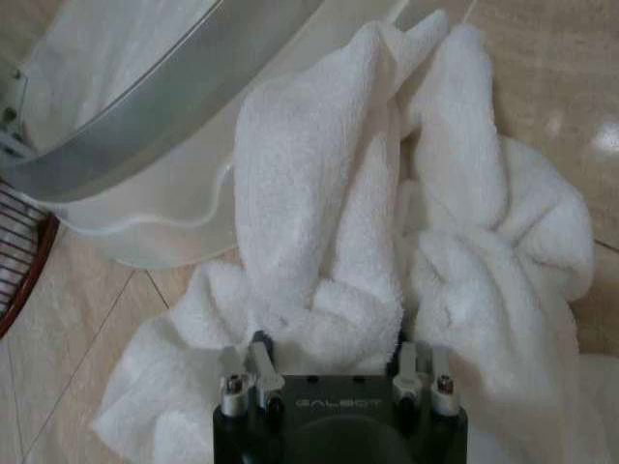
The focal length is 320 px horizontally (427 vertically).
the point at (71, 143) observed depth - 33.6 cm
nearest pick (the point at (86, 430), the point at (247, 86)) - the point at (247, 86)
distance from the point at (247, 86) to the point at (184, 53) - 6.1 cm
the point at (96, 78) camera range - 65.5 cm
